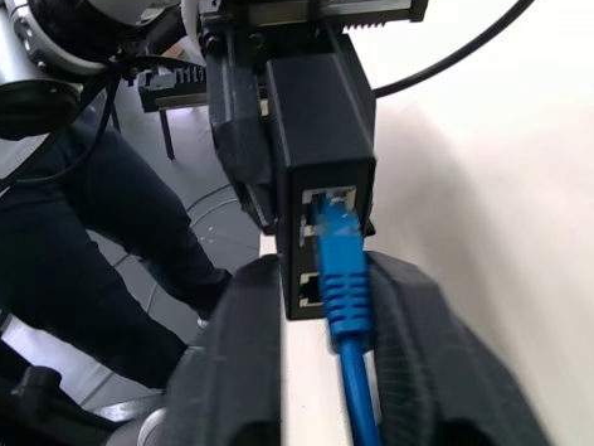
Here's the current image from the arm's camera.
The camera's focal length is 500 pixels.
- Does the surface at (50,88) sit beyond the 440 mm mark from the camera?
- no
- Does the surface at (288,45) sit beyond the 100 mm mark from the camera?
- yes
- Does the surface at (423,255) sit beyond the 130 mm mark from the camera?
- yes
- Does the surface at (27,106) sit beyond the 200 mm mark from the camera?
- yes
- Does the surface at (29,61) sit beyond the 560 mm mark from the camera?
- no
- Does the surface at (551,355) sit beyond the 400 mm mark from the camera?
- no
